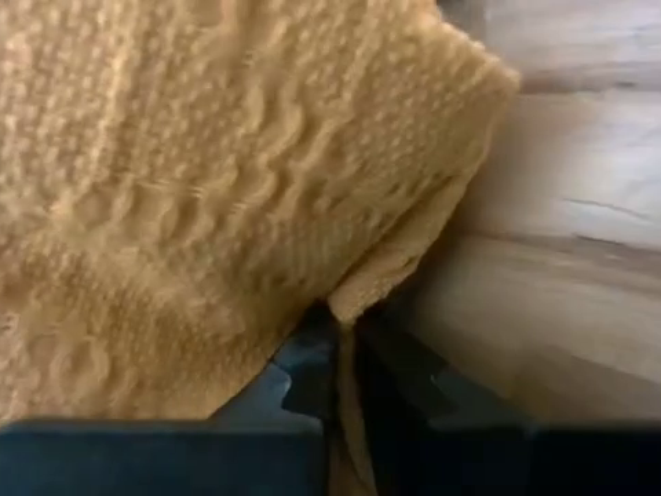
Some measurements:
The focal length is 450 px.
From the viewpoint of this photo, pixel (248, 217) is 3 inches away.
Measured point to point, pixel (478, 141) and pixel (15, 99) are 4 inches apart.
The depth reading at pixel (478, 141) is 4 inches.
